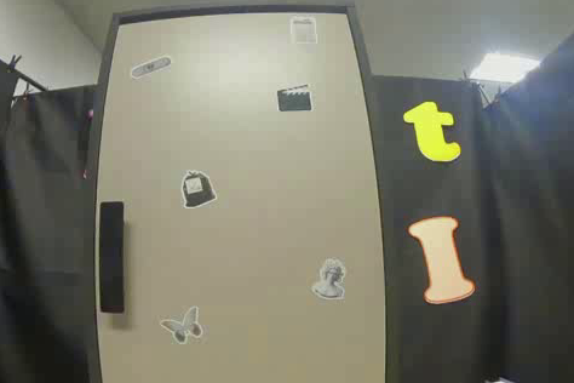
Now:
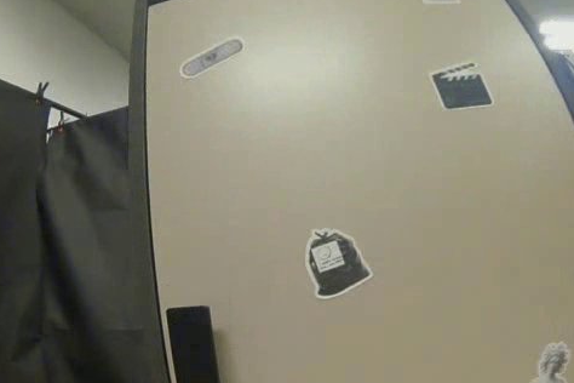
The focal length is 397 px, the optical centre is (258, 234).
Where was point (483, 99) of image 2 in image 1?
[305, 108]
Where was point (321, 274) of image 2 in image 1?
[188, 195]
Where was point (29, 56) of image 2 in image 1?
[9, 26]
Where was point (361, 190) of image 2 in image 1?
[218, 152]
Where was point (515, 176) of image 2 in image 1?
[315, 152]
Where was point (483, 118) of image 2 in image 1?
[303, 122]
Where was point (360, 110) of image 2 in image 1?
[229, 108]
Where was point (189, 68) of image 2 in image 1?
[136, 72]
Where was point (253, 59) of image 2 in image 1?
[177, 71]
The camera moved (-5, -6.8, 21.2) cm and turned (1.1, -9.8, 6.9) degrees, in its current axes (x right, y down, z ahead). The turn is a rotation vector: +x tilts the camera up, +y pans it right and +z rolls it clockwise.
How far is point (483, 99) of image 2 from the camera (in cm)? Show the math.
Same point in image 1: (305, 108)
Lens distortion: too large to triangulate
Depth ≈ 24.9 cm
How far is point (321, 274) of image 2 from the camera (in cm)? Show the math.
Same point in image 1: (188, 195)
Lens distortion: too large to triangulate
Depth ≈ 25.9 cm
